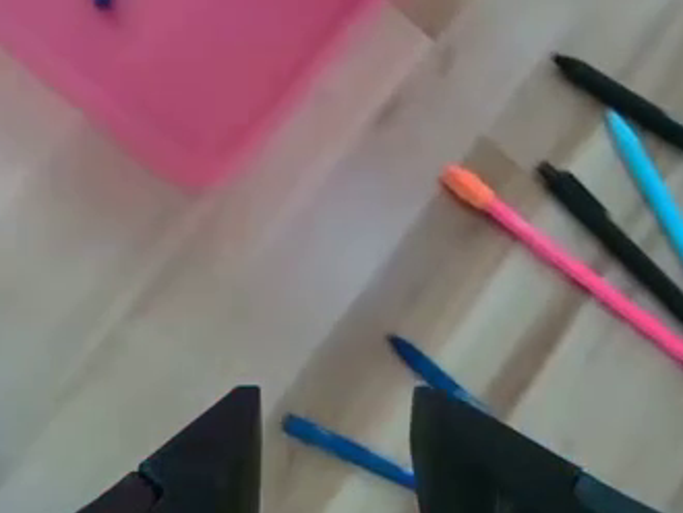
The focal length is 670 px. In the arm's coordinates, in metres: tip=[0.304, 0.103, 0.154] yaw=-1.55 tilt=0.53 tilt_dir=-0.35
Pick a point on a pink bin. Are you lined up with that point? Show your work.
Pink bin: pixel (187, 67)
Where the gripper would land: (227, 410)
Gap right in the image ≈ -0.019 m
Gap up in the image ≈ 0.144 m
Image right, in the arm's axes = (cos(yaw), sin(yaw)) = (cos(-1.55), sin(-1.55)) = (0.021, -1.000)
Image up, in the arm's axes = (-sin(yaw), cos(yaw)) = (1.000, 0.021)
Move = gap right * image right + gap up * image up = -0.019 * (0.021, -1.000) + 0.144 * (1.000, 0.021) = (0.144, 0.022) m
Target = tip + move = (0.304, 0.103) + (0.144, 0.022) = (0.448, 0.125) m
Distance to move = sqrt(0.144^2 + 0.022^2) = 0.146 m
Lined up (within 0.02 m)? 0.146 >= 0.02, so no
